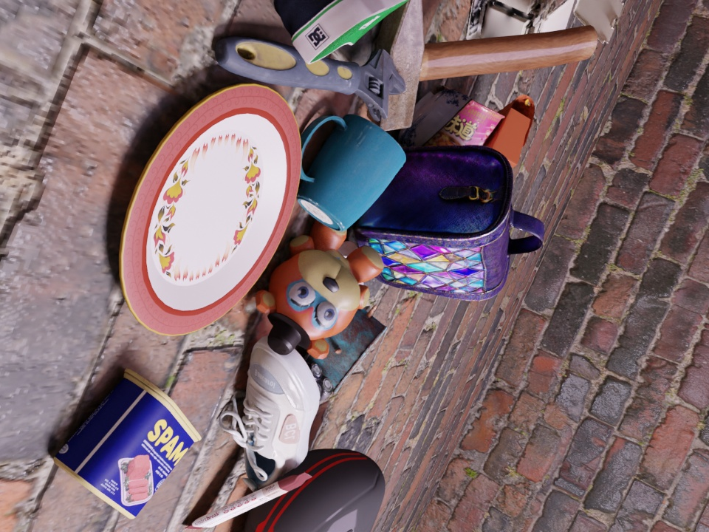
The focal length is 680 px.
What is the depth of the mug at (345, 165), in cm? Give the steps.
Endpoints: (375, 123), (304, 211)
True size ≈ 11.7 cm
Apparent size = √((375 - 304)² + (211 - 123)²) = 113 px
Depth = focal length · true size / apparent size = 680 · 11.7 / 113 = 70.4 cm
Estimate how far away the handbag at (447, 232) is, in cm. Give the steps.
Endpoints: (350, 230), (544, 230)
True size ≈ 24.6 cm
Apparent size = 544 - 350 = 194 px
Depth = focal length · true size / apparent size = 680 · 24.6 / 194 = 86.2 cm
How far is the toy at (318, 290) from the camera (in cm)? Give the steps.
Endpoints: (345, 232), (269, 347)
True size ≈ 15.3 cm
Apparent size = √((345 - 269)² + (347 - 232)²) = 138 px
Depth = focal length · true size / apparent size = 680 · 15.3 / 138 = 75.4 cm
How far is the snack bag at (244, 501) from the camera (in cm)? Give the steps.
Endpoints: (190, 529), (309, 474)
True size ≈ 16.4 cm
Apparent size = √((309 - 190)² + (529 - 474)²) = 131 px
Depth = focal length · true size / apparent size = 680 · 16.4 / 131 = 85.1 cm
